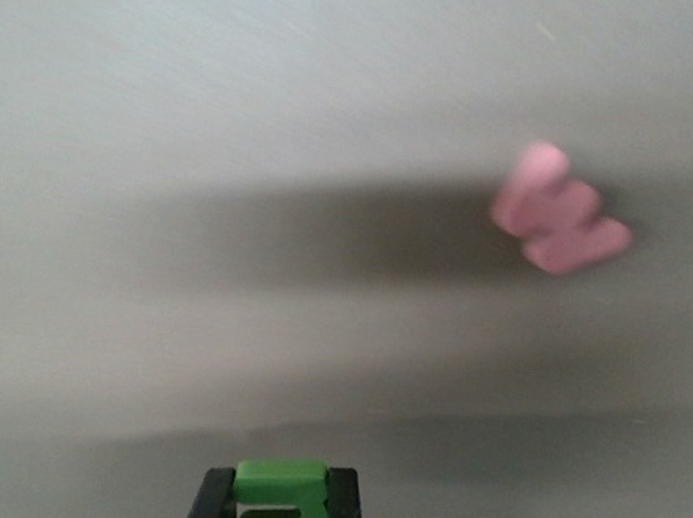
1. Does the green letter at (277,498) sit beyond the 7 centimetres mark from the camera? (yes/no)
yes
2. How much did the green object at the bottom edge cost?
The photo gives no way to tell what it cost.
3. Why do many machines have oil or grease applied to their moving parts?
Lubrication reduces friction and wear between the parts.
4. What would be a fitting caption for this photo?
A chunky pink letter-like piece rests on a smooth grey surface.
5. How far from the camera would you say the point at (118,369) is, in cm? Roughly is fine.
18
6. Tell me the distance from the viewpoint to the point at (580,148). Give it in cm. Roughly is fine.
17
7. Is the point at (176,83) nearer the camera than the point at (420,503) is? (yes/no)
yes
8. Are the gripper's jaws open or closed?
Closed on an object
